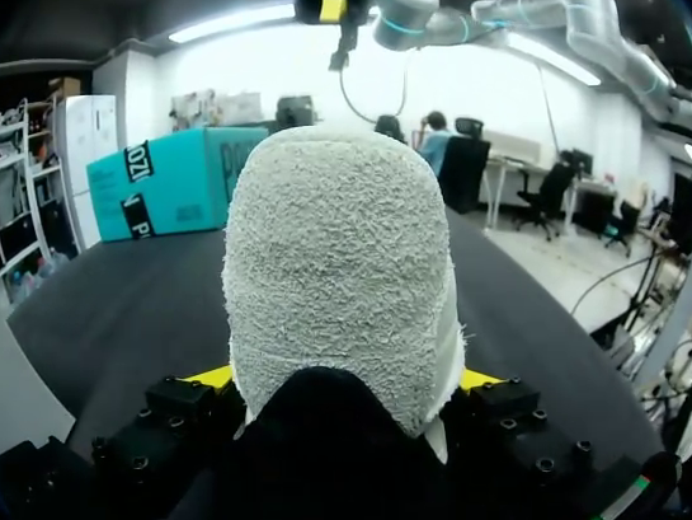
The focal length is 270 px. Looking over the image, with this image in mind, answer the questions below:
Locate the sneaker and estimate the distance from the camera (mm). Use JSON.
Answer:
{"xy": [338, 270], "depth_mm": 60}

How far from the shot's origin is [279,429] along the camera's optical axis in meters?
0.05

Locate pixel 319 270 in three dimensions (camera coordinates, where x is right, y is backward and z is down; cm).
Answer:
(-0.6, -6.1, 0.2)

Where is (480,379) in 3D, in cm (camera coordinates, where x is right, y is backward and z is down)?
(4.8, -7.9, 4.2)

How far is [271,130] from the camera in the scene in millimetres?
2407

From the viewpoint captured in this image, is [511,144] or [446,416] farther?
[511,144]

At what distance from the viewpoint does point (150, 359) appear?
140mm

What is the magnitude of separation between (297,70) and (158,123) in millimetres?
1997

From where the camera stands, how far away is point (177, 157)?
315 millimetres

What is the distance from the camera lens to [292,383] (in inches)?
2.35

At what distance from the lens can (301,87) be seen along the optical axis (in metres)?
2.57

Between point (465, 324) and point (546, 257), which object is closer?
point (465, 324)

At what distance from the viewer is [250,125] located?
240.9cm

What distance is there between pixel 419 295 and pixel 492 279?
0.22 meters

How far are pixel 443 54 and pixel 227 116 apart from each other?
2651mm

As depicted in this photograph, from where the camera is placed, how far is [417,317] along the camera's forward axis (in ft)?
0.21

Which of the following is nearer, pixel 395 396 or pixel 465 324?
pixel 395 396
